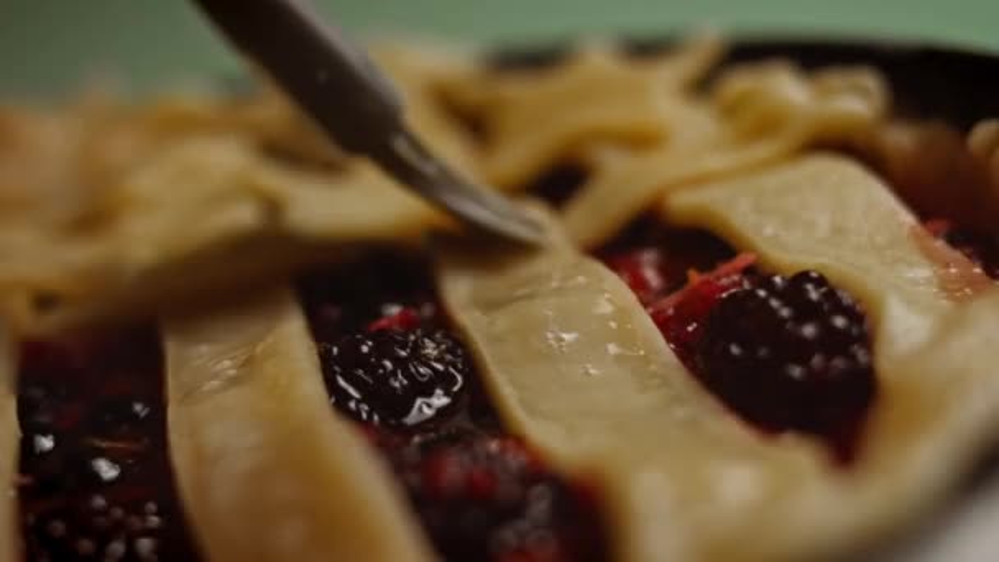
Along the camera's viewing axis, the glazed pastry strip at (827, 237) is 24.7 cm out.
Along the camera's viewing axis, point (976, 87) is 26.0 cm out.
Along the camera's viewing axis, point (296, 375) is 22.8 cm out.
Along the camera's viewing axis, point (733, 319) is 22.9 cm out.
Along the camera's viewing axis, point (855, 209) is 25.1 cm out.
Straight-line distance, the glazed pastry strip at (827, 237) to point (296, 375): 6.9 cm.
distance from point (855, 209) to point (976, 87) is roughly 2.6 cm
